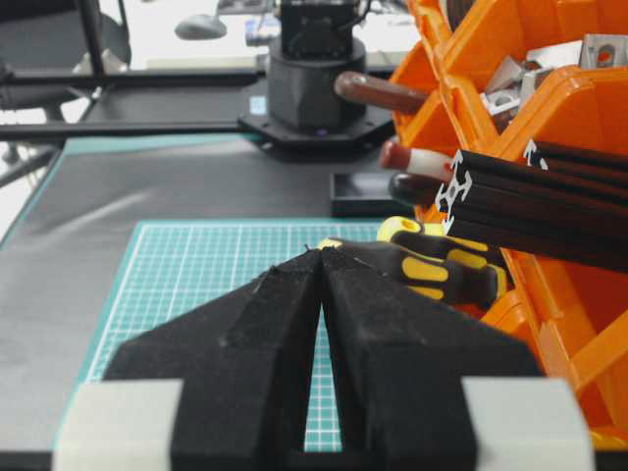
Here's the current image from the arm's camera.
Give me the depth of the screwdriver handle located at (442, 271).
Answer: ~0.297 m.
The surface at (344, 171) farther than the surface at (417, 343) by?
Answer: ~0.577 m.
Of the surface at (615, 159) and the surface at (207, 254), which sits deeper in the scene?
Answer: The surface at (207, 254).
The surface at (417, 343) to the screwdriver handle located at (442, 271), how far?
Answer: ~0.220 m.
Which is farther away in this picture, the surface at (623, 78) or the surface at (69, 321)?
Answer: The surface at (69, 321).
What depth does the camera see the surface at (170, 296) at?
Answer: ~0.523 m.
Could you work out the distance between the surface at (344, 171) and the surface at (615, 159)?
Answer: ~0.456 m.
